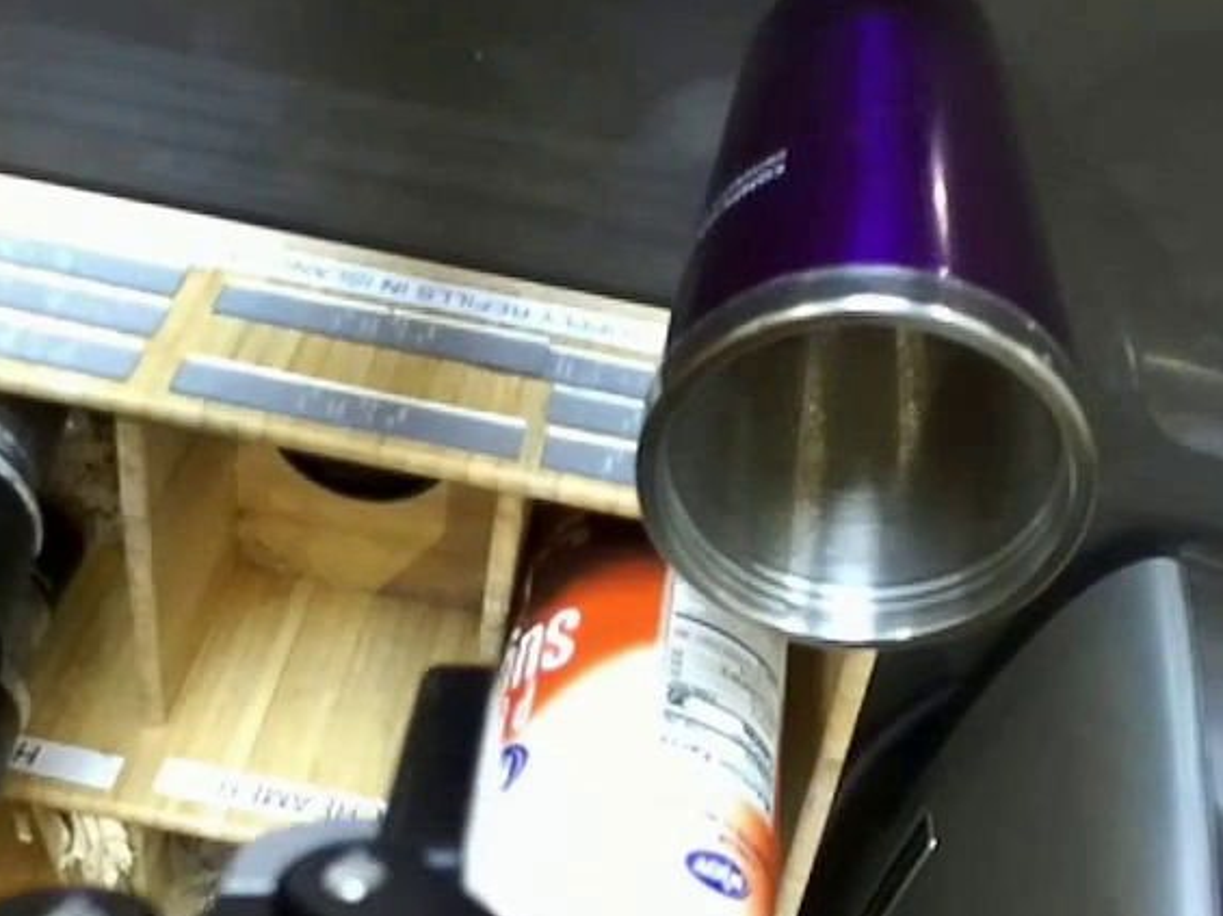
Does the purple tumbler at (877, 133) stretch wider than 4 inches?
no

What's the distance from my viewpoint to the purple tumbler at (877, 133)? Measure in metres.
0.320 metres

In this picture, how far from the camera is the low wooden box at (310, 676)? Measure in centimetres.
50.3 centimetres

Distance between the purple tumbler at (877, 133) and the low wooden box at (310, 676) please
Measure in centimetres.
26.8 centimetres

